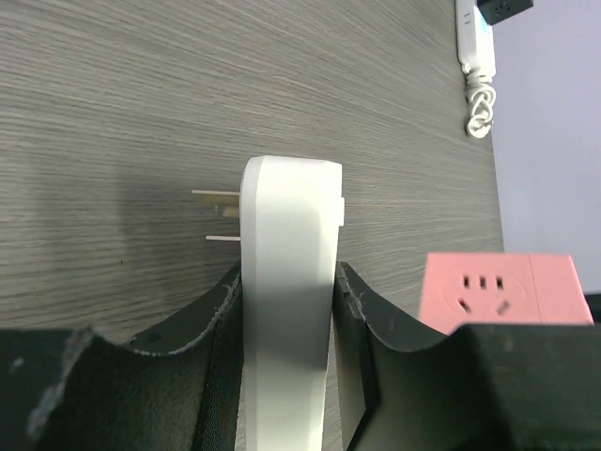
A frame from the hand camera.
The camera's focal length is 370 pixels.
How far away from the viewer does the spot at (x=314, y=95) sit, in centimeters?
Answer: 27.8 centimeters
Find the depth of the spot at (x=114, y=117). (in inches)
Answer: 6.6 inches
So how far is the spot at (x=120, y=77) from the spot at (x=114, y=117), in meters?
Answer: 0.021 meters
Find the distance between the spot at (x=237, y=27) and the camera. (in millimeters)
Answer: 228 millimeters
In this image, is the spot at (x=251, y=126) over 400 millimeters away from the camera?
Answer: No
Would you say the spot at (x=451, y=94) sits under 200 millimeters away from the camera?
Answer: No
